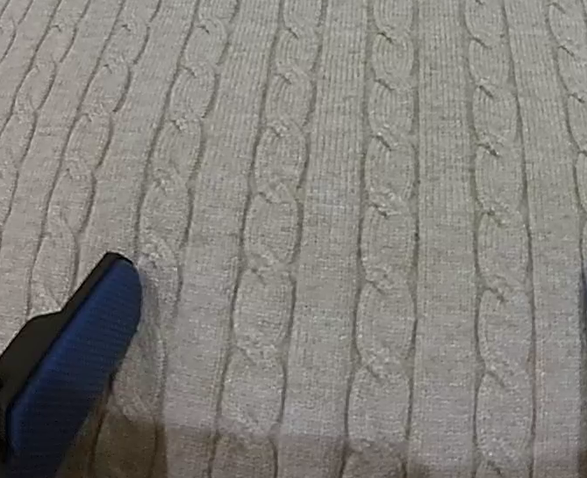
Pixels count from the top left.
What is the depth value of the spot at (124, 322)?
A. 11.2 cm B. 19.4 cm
A

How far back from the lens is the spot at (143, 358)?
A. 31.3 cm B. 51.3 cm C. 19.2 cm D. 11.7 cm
D

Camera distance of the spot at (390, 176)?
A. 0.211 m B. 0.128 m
B

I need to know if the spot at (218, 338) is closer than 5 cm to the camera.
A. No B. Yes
A

